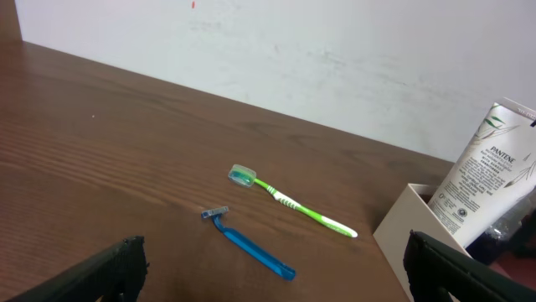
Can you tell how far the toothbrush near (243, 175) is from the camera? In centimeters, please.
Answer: Depth: 37.6 cm.
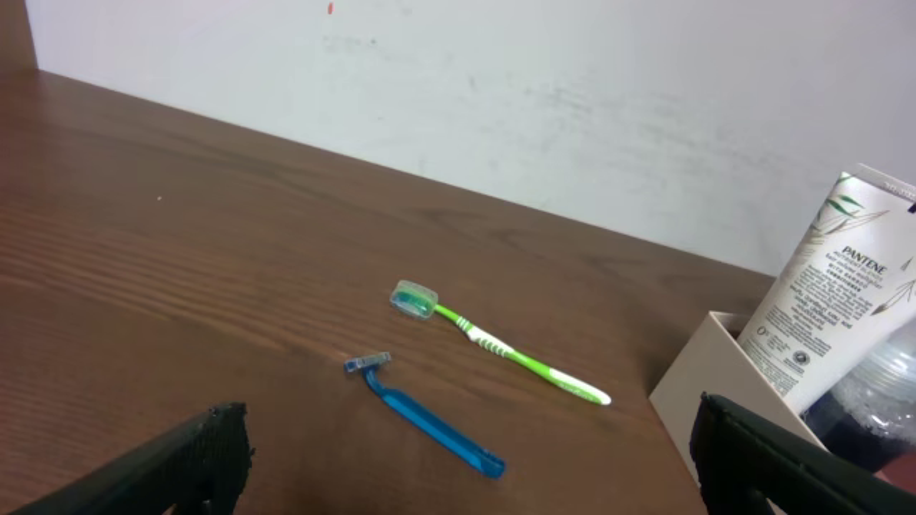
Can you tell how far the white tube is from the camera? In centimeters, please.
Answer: Depth: 24.0 cm.
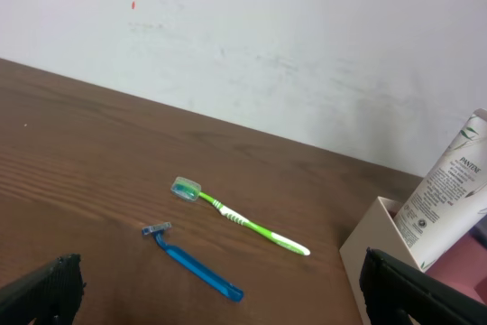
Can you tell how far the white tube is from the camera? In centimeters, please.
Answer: Depth: 23.6 cm.
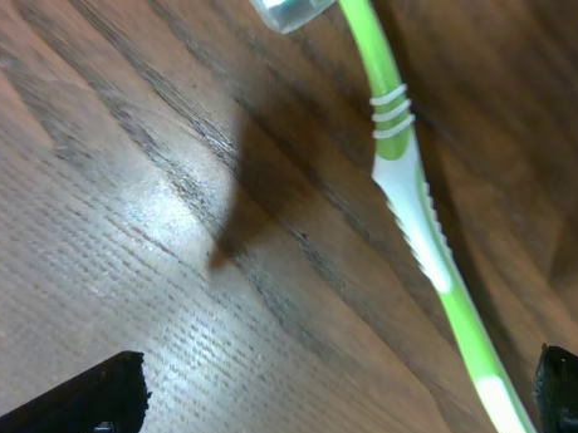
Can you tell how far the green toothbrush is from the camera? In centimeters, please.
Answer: Depth: 10.0 cm.
